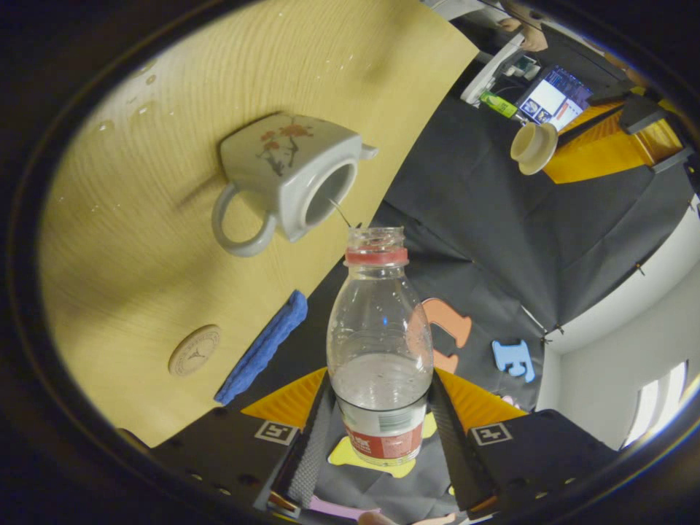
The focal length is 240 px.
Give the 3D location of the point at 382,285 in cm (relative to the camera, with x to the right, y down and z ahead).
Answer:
(1.5, 1.2, 10.9)

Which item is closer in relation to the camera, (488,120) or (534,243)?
(488,120)

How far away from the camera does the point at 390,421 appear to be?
0.096m

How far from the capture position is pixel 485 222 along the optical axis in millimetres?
959

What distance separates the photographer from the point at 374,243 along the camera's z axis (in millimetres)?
108

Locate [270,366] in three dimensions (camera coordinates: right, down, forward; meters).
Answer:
(-0.237, 0.330, 0.584)

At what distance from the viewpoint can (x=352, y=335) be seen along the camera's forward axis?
10.4 centimetres

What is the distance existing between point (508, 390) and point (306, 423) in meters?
1.261

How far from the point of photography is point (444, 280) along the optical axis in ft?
3.243

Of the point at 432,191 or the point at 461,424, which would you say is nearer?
the point at 461,424

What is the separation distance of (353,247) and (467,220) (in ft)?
3.480

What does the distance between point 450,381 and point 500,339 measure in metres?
1.176

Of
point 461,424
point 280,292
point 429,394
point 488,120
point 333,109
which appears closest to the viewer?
point 461,424

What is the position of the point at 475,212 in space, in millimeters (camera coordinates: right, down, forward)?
(571, -270, 953)

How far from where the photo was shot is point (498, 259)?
103.9 centimetres

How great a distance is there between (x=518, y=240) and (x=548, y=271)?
315 mm

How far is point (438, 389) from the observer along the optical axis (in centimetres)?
9.8

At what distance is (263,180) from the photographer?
10.8cm

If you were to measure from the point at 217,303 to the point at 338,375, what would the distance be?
0.742ft

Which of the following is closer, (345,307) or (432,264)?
(345,307)

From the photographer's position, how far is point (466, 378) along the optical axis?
771 millimetres

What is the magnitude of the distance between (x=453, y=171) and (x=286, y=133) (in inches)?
38.54

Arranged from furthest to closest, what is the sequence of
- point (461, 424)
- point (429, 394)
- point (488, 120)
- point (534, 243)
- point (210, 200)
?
point (534, 243)
point (488, 120)
point (210, 200)
point (429, 394)
point (461, 424)
